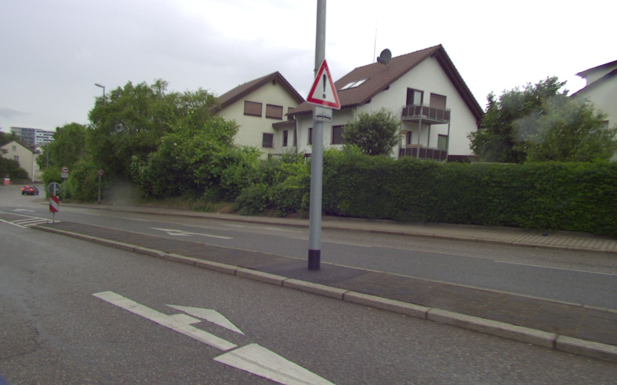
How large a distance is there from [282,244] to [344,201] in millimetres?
6874

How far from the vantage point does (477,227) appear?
1358 cm

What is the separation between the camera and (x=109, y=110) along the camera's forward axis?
3154 cm

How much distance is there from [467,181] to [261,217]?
34.1 ft

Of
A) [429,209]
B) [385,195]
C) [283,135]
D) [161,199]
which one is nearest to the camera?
[429,209]

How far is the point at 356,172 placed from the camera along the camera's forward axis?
55.2 ft

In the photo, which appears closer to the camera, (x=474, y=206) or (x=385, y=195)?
(x=474, y=206)

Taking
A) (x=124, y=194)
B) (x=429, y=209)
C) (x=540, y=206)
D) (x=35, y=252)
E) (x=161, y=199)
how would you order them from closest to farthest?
(x=35, y=252) → (x=540, y=206) → (x=429, y=209) → (x=161, y=199) → (x=124, y=194)

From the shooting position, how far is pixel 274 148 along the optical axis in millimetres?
41055

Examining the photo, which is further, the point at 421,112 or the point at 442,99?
the point at 442,99

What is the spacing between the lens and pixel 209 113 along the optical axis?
29.4 meters

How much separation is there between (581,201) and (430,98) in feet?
67.3

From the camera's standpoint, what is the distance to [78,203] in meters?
40.0

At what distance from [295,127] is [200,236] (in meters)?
22.8

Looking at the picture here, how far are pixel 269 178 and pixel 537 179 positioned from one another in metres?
12.6

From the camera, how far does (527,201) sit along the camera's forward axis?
12566 mm

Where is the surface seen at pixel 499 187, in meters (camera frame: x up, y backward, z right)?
(0.16, -13.07, 6.29)

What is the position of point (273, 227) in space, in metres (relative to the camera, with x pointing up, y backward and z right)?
(-1.41, -16.52, -1.45)

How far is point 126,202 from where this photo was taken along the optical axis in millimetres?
31752

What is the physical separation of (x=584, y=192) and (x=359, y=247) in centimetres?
702

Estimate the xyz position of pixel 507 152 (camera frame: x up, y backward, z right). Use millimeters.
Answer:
(2160, -21899, 11010)

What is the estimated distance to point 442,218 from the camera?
47.4 ft
